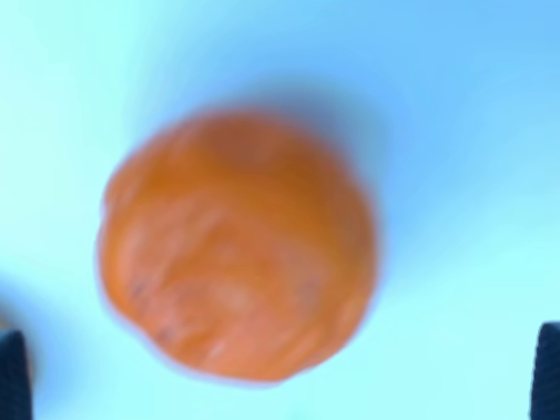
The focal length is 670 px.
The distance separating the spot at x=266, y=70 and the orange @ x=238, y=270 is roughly 2.4 inches.
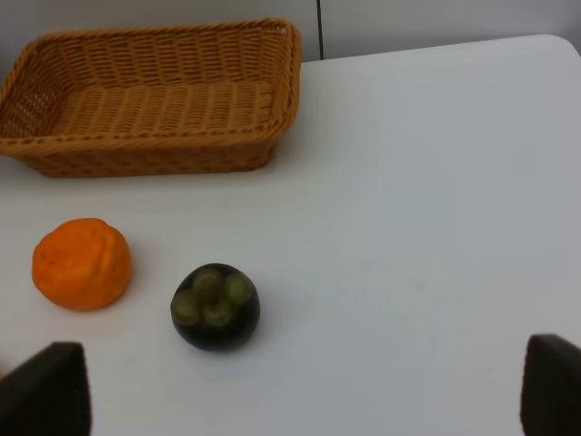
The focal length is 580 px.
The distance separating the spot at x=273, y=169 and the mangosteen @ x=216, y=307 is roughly 7.4 inches.
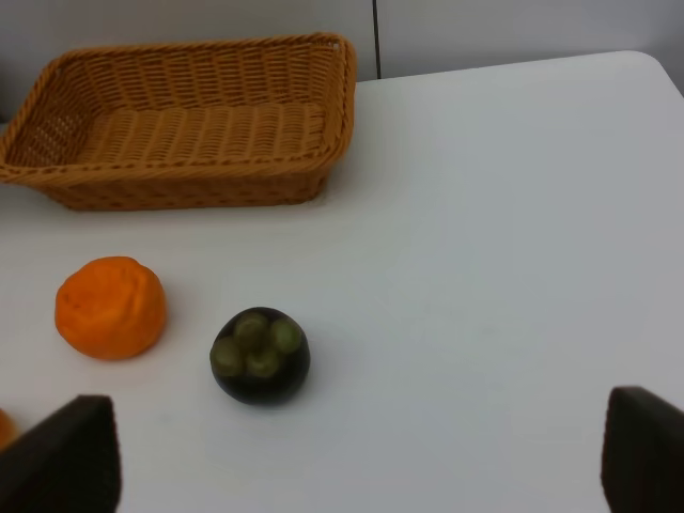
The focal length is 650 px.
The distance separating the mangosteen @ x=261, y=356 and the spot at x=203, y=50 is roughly 13.9 inches.
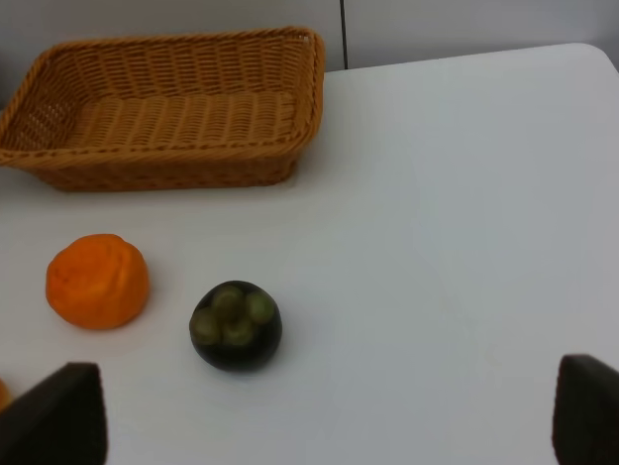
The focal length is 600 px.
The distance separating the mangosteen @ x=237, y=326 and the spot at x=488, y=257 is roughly 8.1 inches.
